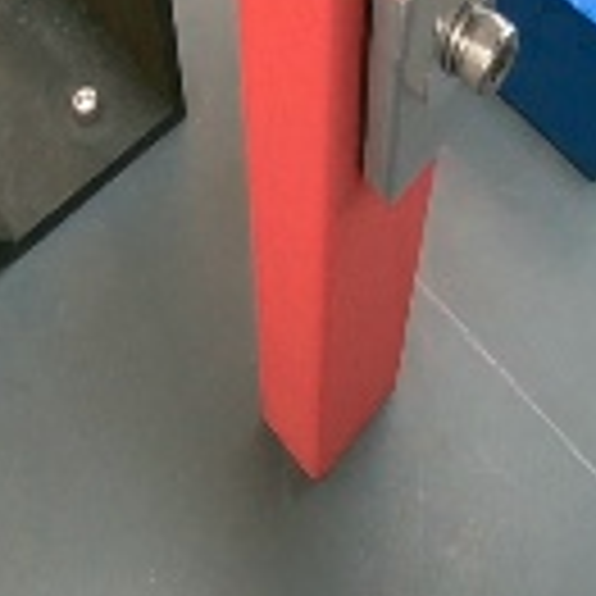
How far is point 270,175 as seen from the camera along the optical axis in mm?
162

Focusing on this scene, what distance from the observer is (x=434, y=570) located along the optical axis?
21.6 centimetres

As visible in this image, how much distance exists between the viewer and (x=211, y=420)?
0.235 metres

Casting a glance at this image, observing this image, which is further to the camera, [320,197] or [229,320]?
[229,320]

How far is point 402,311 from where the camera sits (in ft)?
0.718

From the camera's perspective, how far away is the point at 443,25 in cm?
12.0

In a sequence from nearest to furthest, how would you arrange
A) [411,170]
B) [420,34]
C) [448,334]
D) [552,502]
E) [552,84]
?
[420,34], [411,170], [552,502], [448,334], [552,84]

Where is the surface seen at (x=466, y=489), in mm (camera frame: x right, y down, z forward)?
(53, 45, 226)

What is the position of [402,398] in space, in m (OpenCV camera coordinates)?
(0.035, 0.025, 0.238)

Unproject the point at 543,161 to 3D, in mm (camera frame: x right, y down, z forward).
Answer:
(98, -41, 279)

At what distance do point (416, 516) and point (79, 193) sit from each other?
0.491 feet

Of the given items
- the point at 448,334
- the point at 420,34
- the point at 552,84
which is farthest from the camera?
the point at 552,84

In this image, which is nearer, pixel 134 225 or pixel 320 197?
pixel 320 197

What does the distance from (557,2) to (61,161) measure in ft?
0.623

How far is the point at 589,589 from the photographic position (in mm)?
213

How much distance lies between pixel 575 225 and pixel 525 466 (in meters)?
0.079

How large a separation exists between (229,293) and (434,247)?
0.251 feet

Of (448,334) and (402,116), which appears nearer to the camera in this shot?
(402,116)

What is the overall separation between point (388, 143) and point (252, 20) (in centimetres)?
3.2

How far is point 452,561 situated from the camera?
217mm

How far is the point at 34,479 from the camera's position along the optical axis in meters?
0.227

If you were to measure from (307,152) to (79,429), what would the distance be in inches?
4.98

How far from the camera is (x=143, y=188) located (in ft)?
0.897
